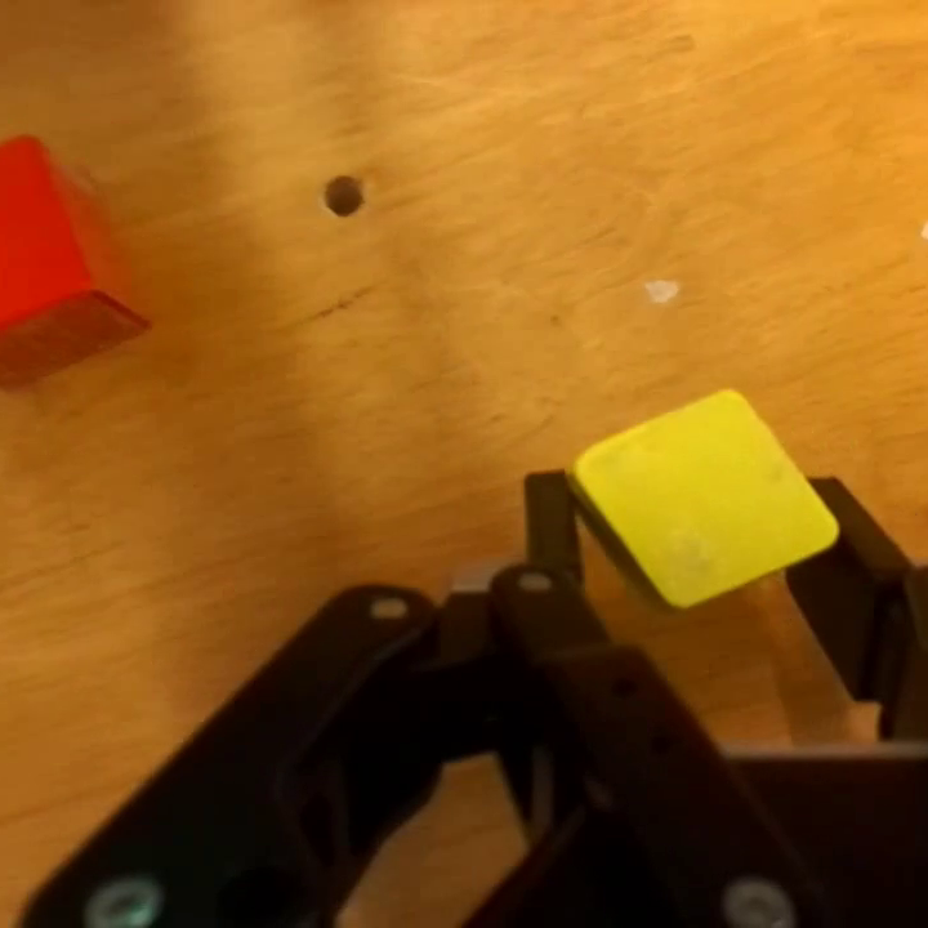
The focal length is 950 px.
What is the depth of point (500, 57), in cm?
23.1
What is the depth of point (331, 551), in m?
0.21
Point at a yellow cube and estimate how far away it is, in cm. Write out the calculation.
Pixel: (697, 491)
Edge pixels: (647, 423), (758, 576)
Span in the image = sqrt((758 - 647)^2 + (576 - 423)^2) = 189 px
True span ≈ 3.1 cm
Depth = focal length * true span / span in the image = 950 * 3.1 / 189 = 15.6 cm
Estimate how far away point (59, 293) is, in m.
0.19
